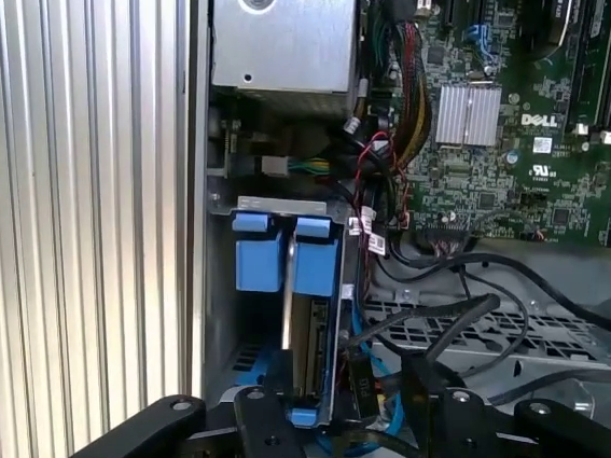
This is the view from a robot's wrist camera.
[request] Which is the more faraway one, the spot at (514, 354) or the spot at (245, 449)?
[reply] The spot at (514, 354).
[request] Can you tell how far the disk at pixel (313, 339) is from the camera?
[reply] 223 mm.
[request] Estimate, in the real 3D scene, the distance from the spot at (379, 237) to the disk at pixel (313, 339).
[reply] 106 mm.
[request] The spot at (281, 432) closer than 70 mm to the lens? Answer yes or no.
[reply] No.
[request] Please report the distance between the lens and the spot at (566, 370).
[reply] 255 mm.
